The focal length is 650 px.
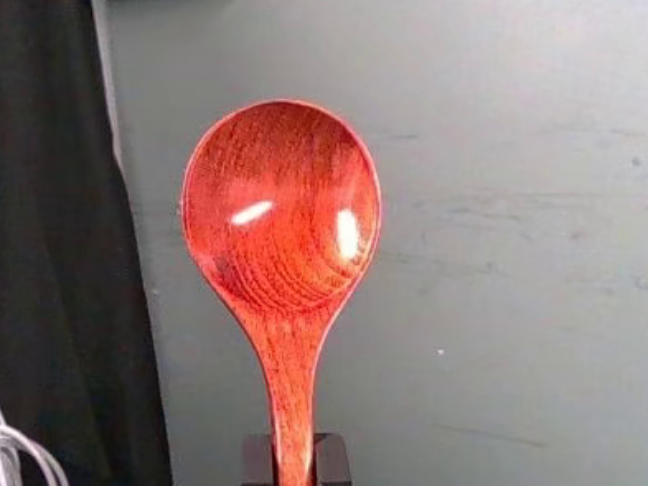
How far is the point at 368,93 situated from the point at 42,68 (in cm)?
42.3

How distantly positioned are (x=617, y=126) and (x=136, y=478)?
778 millimetres

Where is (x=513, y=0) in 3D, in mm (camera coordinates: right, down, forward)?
(175, -225, 614)

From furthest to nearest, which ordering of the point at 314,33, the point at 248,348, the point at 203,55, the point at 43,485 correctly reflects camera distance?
the point at 248,348 > the point at 203,55 > the point at 314,33 > the point at 43,485

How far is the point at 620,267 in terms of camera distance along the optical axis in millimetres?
636

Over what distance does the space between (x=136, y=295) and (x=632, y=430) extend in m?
0.606

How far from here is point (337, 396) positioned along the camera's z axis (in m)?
0.818

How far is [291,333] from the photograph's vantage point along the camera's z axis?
0.506 feet

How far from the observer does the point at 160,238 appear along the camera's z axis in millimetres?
883

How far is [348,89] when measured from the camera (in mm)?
707

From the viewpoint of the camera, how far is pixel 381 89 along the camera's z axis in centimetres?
69.1

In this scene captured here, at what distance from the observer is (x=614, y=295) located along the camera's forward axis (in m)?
0.645

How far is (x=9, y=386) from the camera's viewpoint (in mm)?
838

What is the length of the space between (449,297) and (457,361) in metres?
0.073

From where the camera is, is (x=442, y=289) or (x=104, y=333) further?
(x=104, y=333)

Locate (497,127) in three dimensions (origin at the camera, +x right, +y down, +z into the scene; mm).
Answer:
(167, -113, 651)

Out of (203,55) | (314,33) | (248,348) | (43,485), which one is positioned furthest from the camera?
(248,348)

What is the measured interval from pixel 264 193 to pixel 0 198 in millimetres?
741

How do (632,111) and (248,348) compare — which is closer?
(632,111)

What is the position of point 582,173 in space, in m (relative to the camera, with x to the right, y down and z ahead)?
(0.238, -0.065, 0.628)

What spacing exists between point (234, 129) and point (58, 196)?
74.1 centimetres

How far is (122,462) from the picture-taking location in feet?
3.066

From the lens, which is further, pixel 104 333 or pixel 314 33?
pixel 104 333
